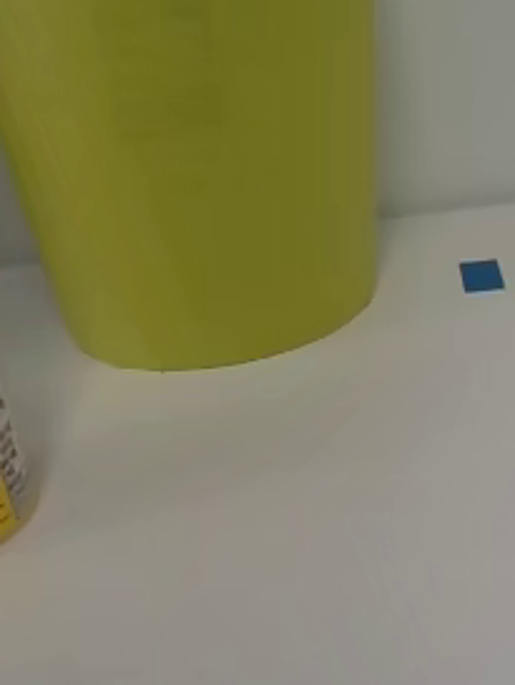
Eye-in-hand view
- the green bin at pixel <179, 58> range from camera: 37.0 cm
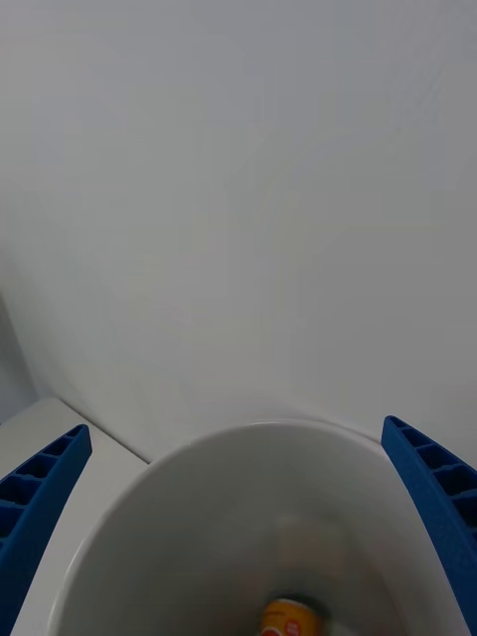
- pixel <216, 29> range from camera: 20.4 cm
